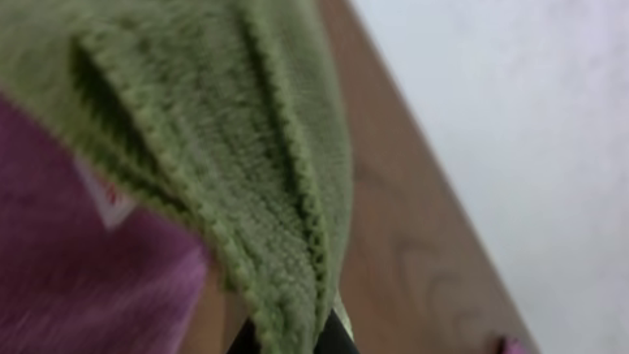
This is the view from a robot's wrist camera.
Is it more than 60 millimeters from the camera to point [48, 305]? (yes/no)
Yes

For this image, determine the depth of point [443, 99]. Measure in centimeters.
Around 39.8 centimeters.

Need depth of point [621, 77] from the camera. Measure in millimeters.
I'd estimate 316 millimeters.

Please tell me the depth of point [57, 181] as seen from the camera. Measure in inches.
The depth is 5.6 inches.

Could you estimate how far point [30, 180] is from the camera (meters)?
Looks like 0.136 meters.

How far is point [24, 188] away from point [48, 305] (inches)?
Somewhere around 1.7 inches.

